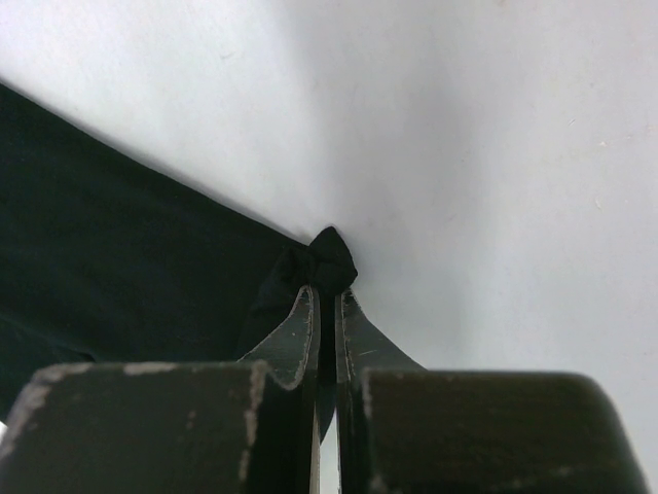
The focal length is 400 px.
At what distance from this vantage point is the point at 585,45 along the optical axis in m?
0.103

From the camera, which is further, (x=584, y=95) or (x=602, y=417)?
(x=584, y=95)

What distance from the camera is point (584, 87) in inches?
4.18

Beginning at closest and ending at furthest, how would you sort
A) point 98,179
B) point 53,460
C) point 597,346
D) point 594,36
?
point 53,460, point 594,36, point 597,346, point 98,179

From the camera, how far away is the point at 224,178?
0.160 m

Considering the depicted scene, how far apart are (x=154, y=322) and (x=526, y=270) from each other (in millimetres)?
168

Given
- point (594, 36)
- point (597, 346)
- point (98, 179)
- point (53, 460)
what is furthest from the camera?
point (98, 179)

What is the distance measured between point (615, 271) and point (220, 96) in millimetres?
144

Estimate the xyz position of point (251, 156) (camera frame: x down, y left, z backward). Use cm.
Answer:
(-3.5, 3.1, -15.2)

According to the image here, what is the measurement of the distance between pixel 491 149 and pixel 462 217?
0.075ft

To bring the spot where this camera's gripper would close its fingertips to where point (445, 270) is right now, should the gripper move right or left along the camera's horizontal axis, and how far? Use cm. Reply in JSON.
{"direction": "right", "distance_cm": 4.0}

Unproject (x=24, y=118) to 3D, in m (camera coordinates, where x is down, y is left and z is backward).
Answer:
(-0.061, 0.145, -0.186)

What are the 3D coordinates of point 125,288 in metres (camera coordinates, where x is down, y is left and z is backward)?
(0.019, 0.102, -0.196)

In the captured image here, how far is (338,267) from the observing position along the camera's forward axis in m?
0.148

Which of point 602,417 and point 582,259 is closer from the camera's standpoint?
point 602,417

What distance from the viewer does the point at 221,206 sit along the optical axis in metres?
0.164

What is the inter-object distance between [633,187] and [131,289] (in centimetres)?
20.4

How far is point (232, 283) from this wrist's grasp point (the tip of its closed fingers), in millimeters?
48

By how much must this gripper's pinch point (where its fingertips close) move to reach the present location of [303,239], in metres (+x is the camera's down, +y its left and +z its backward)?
(-0.021, 0.010, -0.006)

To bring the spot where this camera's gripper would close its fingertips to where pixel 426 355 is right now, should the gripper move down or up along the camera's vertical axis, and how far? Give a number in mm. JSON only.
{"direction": "down", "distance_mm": 23}

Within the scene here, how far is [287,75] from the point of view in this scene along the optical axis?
0.446 ft

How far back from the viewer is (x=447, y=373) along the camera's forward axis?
0.034 m

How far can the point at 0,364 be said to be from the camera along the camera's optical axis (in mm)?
239

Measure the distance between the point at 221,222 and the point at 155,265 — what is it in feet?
0.145

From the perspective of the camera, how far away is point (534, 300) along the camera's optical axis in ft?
0.426

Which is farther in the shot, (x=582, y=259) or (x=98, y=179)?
(x=98, y=179)

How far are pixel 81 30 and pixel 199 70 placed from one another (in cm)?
6.1
